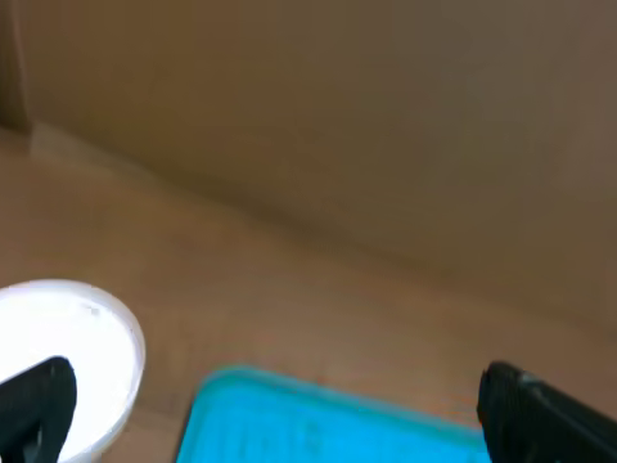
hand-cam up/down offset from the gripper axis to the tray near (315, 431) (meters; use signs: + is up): -0.297
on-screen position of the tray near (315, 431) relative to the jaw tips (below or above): below
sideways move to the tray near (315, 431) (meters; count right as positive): 0.038
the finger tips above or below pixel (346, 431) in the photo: above
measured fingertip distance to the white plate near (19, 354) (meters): 0.385
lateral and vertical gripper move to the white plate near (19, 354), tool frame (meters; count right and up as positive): [-0.240, -0.199]
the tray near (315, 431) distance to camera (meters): 0.424
